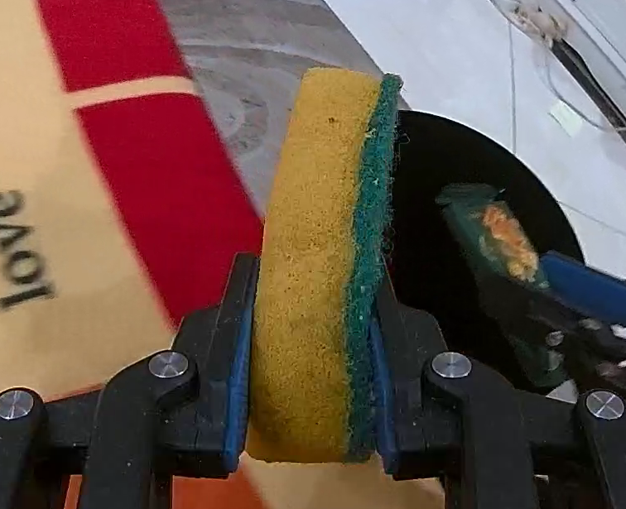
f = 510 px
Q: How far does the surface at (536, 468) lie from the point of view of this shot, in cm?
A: about 7.4 centimetres
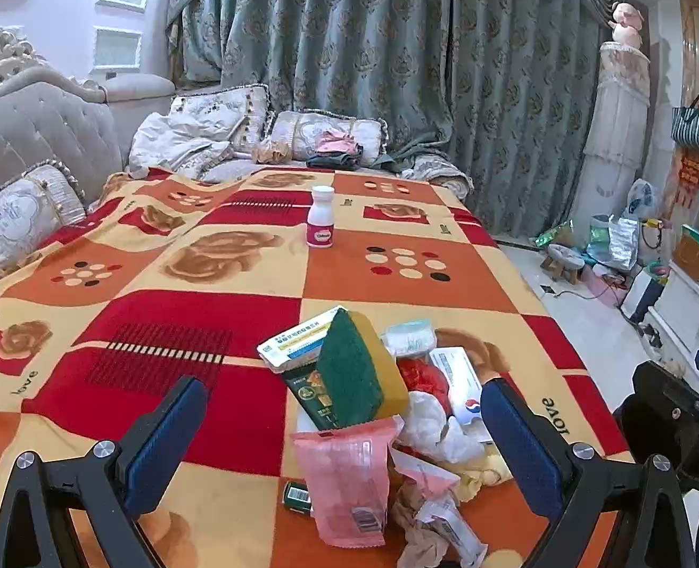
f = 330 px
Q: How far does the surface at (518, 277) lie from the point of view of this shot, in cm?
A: about 59.0 centimetres
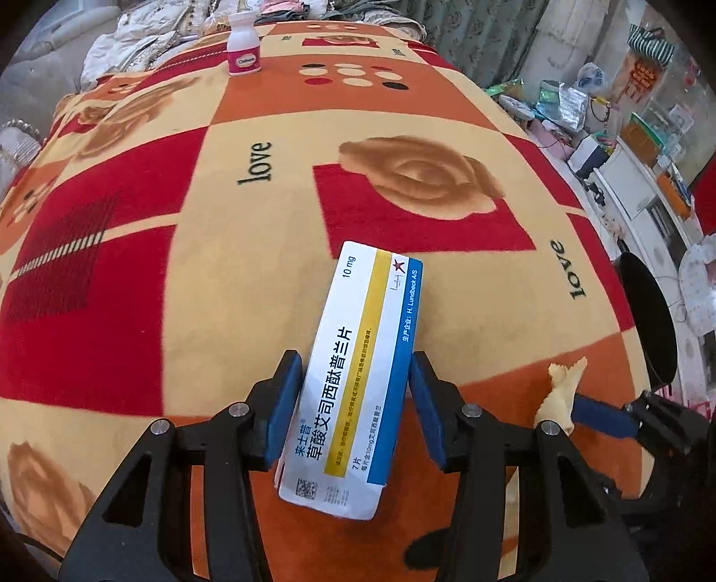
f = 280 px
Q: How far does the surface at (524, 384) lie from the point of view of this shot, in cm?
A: about 13.6 centimetres
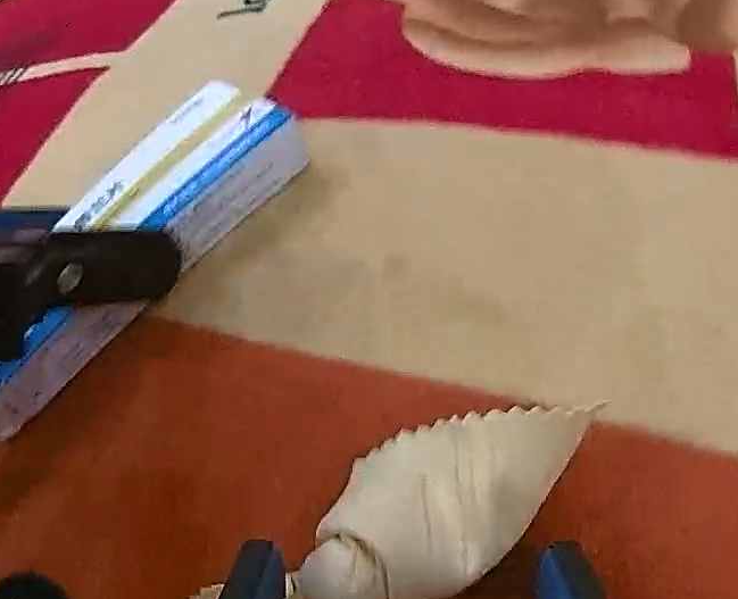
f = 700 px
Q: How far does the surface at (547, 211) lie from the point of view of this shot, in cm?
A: about 17.3 centimetres
